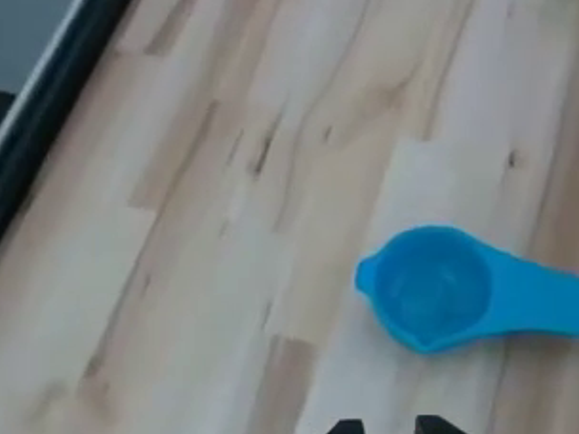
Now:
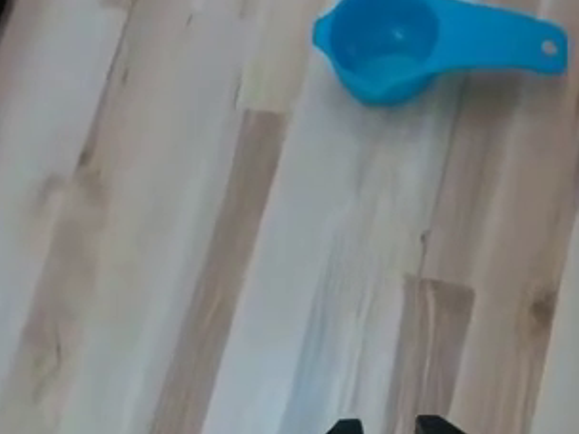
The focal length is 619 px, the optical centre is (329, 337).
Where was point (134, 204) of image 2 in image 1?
[142, 429]
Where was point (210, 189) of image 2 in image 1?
[228, 421]
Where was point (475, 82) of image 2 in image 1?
[523, 334]
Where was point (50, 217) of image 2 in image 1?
[46, 433]
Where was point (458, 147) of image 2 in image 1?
[503, 404]
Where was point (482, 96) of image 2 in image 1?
[531, 349]
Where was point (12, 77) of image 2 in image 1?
[25, 268]
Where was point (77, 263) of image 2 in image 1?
out of view
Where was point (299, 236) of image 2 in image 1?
out of view
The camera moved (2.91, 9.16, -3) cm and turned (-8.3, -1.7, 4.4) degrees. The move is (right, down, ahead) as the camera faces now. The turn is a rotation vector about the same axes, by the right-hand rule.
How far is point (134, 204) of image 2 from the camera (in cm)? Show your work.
In image 1: (142, 429)
Lens distortion: small
Corrected for the turn = (142, 429) rotated by (8.3, 1.7, -4.4) degrees = (168, 351)
Shift in y = 351 − 204 = 147 px
Pixels from centre = 351 − 337 = 14 px
Depth = (focal length × move down − pixels from centre × move ahead) ÷ shift = (619 × 9.16 − 14 × (-3)) ÷ 147 = (5670.04 − (-42)) ÷ 147 = 5712.04 ÷ 147 = 38.9 cm
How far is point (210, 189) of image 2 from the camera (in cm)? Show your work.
In image 1: (228, 421)
Lens distortion: small
Corrected for the turn = (228, 421) rotated by (8.3, 1.7, -4.4) degrees = (251, 337)
Shift in y = 337 − 189 = 148 px
Pixels from centre = 337 − 337 = 0 px
Depth = (focal length × move down − pixels from centre × move ahead) ÷ shift = (619 × 9.16 − 0 × (-3)) ÷ 148 = (5670.04 − 0) ÷ 148 = 5670.04 ÷ 148 = 38.3 cm
